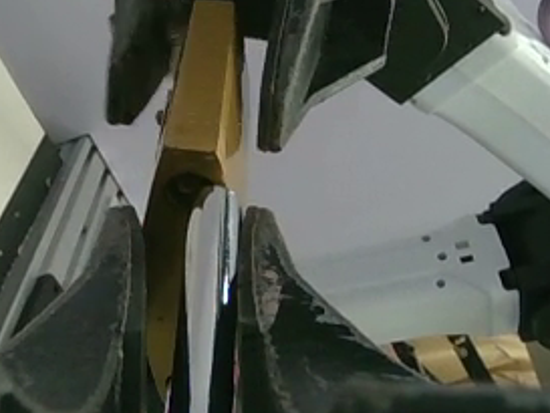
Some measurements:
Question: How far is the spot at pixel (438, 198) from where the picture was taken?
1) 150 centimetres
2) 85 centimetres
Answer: 2

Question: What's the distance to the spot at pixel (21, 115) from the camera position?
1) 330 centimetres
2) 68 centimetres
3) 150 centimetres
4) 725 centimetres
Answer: 2

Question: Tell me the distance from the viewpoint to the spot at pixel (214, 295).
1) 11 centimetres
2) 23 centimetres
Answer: 1

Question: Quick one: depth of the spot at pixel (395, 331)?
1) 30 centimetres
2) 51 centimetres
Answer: 2

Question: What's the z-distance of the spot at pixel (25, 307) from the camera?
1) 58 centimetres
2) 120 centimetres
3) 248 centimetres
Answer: 1

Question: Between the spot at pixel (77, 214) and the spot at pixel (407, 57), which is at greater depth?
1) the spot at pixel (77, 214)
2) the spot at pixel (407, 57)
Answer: 1

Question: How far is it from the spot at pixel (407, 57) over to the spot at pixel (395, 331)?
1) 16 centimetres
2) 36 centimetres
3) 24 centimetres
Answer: 3

